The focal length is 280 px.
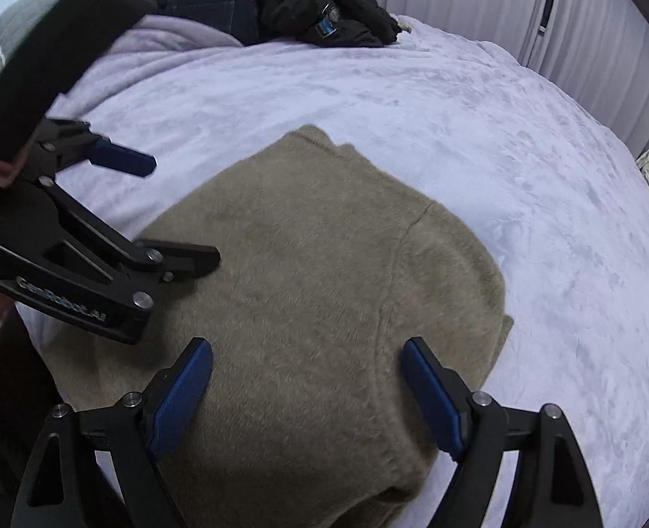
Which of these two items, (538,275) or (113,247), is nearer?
(113,247)

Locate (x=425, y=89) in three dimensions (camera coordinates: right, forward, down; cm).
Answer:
(18.0, 39.7, -30.2)

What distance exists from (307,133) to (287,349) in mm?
201

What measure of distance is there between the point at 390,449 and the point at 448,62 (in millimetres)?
835

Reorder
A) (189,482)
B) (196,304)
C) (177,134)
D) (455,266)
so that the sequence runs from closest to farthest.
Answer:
1. (189,482)
2. (196,304)
3. (455,266)
4. (177,134)

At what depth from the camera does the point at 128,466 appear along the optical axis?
40 millimetres

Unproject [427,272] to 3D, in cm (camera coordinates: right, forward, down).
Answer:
(6.1, 15.7, 0.5)

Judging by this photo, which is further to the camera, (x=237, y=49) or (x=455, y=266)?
(x=237, y=49)

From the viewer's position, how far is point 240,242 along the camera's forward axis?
0.511ft

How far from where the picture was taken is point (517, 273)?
21.0 centimetres

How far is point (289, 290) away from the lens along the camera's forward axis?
0.468 ft

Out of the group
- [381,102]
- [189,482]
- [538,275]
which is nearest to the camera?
[189,482]

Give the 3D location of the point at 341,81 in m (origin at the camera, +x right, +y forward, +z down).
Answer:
(0.033, 0.392, -0.299)

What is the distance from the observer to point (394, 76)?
41.6cm

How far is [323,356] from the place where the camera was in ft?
0.403

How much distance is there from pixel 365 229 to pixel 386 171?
0.116 m

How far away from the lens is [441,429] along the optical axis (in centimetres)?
7.1

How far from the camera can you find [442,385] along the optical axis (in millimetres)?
81

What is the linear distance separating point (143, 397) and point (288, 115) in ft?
1.114

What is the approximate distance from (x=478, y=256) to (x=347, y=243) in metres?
0.094

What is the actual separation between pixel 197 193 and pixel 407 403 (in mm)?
178

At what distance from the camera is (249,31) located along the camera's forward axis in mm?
500

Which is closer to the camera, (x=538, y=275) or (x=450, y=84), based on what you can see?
(x=538, y=275)
